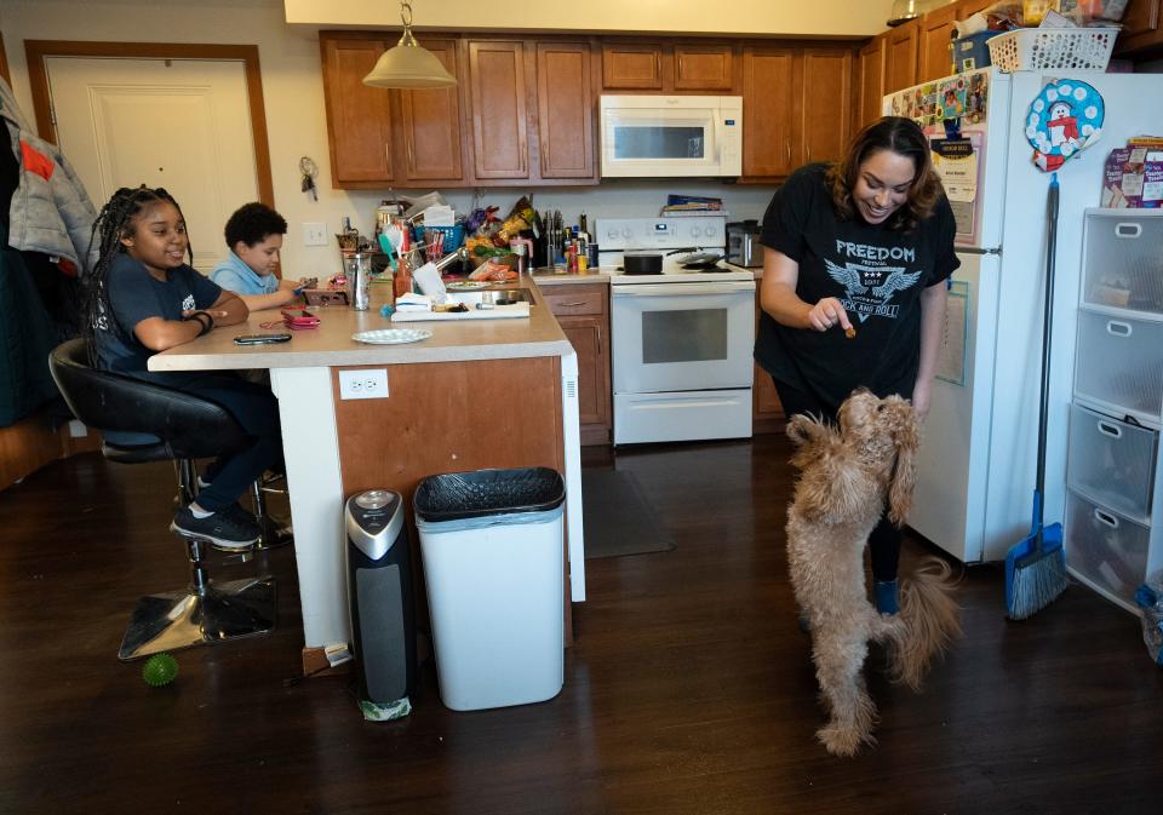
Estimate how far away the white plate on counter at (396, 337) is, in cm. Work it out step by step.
Opposite edges: (352, 336), (430, 336)
True size ≈ 19.5 cm
Apparent size = 430 - 352 = 78 px
Focal length ≈ 840 px
Distance = focal length * true size / apparent size = 840 * 19.5 / 78 = 210.0 cm
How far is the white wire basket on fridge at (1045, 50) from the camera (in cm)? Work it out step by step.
Opposite edges: (988, 50), (1113, 48)
True size ≈ 37.3 cm
Apparent size = sqrt((1113 - 988)^2 + (50 - 48)^2) = 125 px
Distance = focal length * true size / apparent size = 840 * 37.3 / 125 = 250.7 cm
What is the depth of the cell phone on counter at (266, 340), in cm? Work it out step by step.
Opposite edges: (233, 341), (292, 338)
True size ≈ 15.0 cm
Apparent size = sqrt((292 - 233)^2 + (341 - 338)^2) = 59 px
Distance = focal length * true size / apparent size = 840 * 15.0 / 59 = 213.6 cm
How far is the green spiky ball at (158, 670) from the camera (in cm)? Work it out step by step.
Opposite edges: (142, 670), (179, 670)
True size ≈ 9.7 cm
Apparent size = 179 - 142 = 37 px
Distance = focal length * true size / apparent size = 840 * 9.7 / 37 = 220.2 cm
